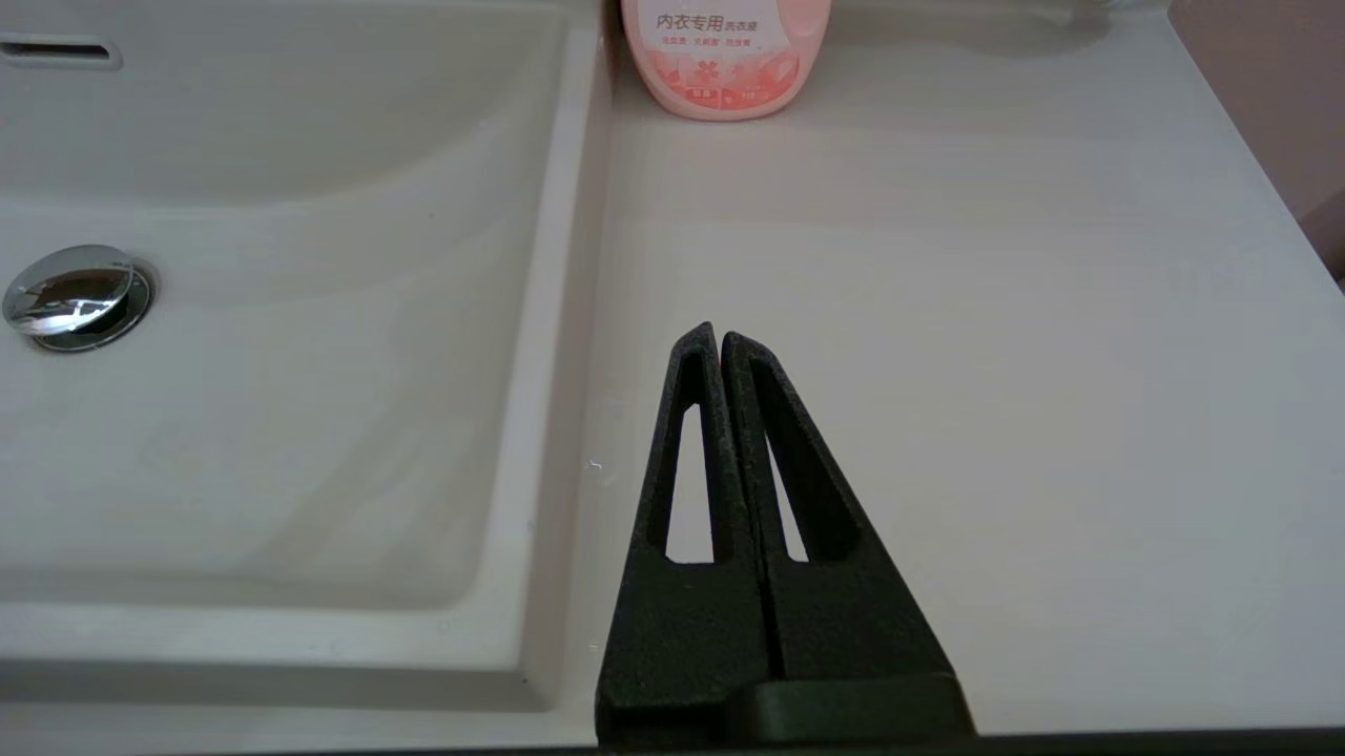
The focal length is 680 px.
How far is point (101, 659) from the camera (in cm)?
19.7
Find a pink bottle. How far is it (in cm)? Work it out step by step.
Location: (725, 57)
Edge pixels: (634, 60), (814, 60)
Span in pixels = 814 - 634 = 180 px
Real span ≈ 9.8 cm
Distance from the camera = focal length · real span / span in pixels = 680 · 9.8 / 180 = 37.0 cm
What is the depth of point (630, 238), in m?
0.344
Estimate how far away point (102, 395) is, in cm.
36.4
